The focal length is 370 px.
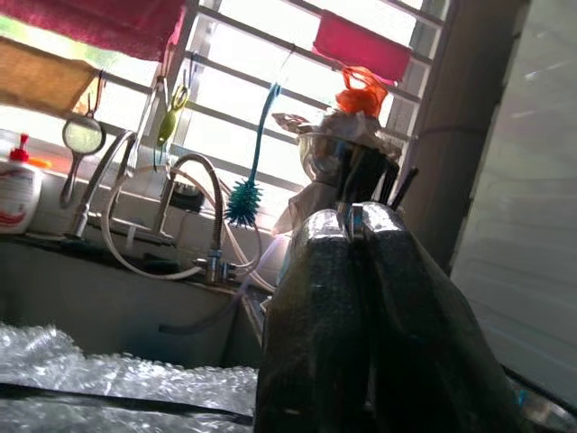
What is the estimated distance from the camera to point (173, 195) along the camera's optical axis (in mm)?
787

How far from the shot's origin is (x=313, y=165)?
2.484 ft

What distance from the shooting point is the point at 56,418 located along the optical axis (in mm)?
237

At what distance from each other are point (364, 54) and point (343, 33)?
6.6 centimetres

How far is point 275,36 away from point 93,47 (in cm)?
38.7

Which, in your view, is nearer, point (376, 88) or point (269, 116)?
point (376, 88)

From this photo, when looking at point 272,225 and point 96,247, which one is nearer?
point 96,247

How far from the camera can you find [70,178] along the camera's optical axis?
0.735 metres

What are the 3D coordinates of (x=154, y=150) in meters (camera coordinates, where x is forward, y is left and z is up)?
(0.731, 0.272, 0.121)

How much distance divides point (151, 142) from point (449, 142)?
66.4 centimetres

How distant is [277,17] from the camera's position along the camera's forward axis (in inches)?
32.86

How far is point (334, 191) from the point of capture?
0.718m

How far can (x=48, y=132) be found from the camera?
0.775 meters

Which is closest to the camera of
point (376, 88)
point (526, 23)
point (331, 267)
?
point (331, 267)

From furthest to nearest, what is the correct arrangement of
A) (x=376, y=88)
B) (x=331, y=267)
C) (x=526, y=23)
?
1. (x=526, y=23)
2. (x=376, y=88)
3. (x=331, y=267)

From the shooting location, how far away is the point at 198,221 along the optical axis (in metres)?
0.785

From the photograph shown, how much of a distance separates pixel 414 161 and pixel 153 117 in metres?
0.611

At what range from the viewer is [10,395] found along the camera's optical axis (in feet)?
0.773

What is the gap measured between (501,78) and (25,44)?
3.224 ft

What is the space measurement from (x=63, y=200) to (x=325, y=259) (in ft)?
2.664

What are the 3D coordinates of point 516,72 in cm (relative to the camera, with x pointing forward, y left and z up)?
(76.5, -47.9, 29.1)

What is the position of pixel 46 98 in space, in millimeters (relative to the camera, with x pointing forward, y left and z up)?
(719, 484, 222)

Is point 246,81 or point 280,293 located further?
point 246,81
